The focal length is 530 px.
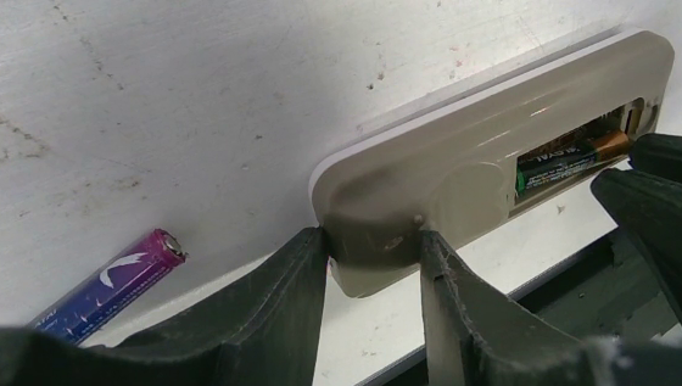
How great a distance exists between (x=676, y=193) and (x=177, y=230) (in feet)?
0.435

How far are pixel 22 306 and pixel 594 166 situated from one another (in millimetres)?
166

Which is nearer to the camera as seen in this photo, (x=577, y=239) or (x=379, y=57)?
(x=379, y=57)

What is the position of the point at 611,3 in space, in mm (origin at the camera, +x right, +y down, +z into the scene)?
(91, -64, 166)

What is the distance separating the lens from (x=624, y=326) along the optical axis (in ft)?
1.087

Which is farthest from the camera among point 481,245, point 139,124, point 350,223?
point 481,245

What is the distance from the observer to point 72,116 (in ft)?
0.364

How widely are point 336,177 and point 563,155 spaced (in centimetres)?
7.7

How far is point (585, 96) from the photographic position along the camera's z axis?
155 mm

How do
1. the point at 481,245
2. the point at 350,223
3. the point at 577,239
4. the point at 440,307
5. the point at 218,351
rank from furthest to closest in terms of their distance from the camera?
the point at 577,239
the point at 481,245
the point at 350,223
the point at 440,307
the point at 218,351

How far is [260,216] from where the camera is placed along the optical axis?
0.147 m

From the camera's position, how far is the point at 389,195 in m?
0.141

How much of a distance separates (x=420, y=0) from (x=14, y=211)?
10.5 centimetres

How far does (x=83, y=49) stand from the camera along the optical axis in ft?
0.344

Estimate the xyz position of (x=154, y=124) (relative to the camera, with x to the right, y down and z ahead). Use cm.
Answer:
(-4.1, -1.5, 11.9)

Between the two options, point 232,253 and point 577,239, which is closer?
point 232,253

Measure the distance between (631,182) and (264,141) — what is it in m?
0.105

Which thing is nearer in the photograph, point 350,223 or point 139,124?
point 139,124

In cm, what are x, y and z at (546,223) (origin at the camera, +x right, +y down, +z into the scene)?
(8.9, 1.3, 22.0)

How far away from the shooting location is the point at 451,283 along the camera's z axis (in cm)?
9.9

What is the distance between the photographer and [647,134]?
163 mm

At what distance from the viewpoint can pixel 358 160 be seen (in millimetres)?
139
